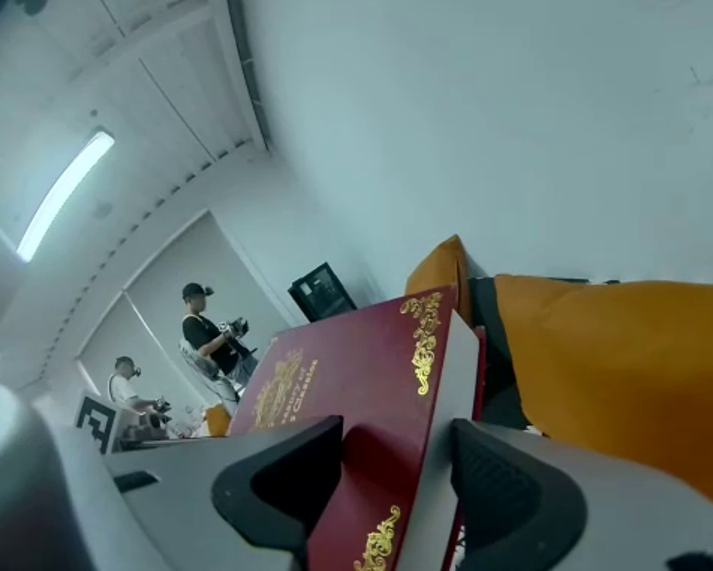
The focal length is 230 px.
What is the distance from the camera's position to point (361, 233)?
5.434 ft

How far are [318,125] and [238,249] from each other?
1.915m

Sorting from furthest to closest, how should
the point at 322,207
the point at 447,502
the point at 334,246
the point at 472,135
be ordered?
1. the point at 334,246
2. the point at 322,207
3. the point at 472,135
4. the point at 447,502

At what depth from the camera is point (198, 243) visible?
8.600 feet

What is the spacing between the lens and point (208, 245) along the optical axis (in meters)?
2.643

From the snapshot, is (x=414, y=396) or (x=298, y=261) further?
(x=298, y=261)

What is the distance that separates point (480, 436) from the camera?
0.060 m

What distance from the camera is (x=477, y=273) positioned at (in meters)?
0.693

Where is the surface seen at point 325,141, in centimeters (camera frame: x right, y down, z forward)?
(-19.3, -80.2, 119.7)

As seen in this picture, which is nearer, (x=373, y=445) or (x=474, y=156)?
(x=373, y=445)

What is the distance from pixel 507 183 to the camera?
0.410 metres

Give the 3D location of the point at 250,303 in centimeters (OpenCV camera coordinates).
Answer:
(-129.7, 20.1, 273.8)

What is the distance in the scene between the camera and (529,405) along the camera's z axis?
0.360m

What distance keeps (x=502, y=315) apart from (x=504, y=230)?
0.246m

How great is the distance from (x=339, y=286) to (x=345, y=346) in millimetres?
1941

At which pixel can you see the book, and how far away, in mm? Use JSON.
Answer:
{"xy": [358, 381], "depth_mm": 104}

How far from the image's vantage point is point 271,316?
2778mm

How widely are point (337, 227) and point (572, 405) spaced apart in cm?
225.5
